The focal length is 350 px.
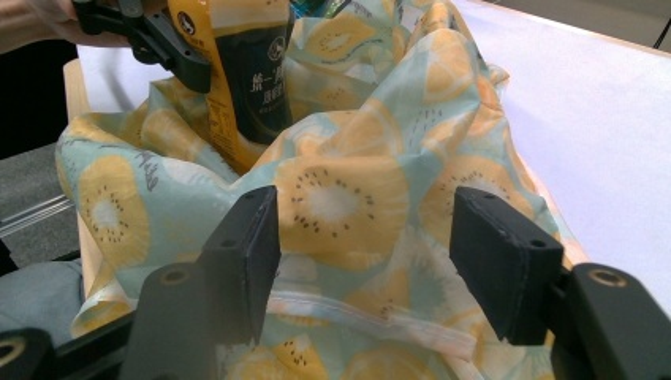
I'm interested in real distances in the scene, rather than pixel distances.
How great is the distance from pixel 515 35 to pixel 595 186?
0.25m

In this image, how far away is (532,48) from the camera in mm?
376

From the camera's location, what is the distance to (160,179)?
11.5 centimetres

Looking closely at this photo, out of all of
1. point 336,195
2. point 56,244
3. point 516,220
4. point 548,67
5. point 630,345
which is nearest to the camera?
point 630,345

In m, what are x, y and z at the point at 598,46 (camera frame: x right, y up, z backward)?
(0.282, 0.153, -0.365)

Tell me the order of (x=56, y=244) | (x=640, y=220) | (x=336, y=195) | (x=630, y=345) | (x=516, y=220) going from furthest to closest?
(x=56, y=244), (x=640, y=220), (x=336, y=195), (x=516, y=220), (x=630, y=345)

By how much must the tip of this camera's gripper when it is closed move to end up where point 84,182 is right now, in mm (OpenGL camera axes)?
(-104, 9, -18)

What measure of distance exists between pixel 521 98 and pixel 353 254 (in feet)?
0.93

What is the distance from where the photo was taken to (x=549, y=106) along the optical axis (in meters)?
0.30

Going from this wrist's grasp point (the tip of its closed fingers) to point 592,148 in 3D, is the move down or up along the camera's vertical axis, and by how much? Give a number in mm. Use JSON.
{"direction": "up", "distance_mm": 38}

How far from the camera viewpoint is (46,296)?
31.6cm

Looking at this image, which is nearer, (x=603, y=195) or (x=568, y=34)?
(x=603, y=195)

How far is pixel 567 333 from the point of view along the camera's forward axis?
0.210 feet

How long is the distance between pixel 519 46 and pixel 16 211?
160.1cm

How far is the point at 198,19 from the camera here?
16.1 centimetres

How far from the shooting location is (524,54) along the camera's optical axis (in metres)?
0.37

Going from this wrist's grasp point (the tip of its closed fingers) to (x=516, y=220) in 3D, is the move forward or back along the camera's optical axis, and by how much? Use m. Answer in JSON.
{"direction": "back", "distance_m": 0.035}

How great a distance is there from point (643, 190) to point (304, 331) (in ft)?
0.79

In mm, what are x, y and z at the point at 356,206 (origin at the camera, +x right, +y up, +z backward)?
(6, -5, -98)

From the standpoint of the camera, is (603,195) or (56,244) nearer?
(603,195)

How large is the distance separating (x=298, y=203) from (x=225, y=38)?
0.11m

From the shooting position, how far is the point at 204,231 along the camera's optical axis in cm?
10.9

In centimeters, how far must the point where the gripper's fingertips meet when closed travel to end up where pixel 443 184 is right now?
3.0

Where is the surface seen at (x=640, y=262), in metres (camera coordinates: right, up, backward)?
(0.173, -0.041, -0.193)

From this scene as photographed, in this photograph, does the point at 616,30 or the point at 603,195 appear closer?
the point at 603,195

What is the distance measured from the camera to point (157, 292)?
0.186 ft
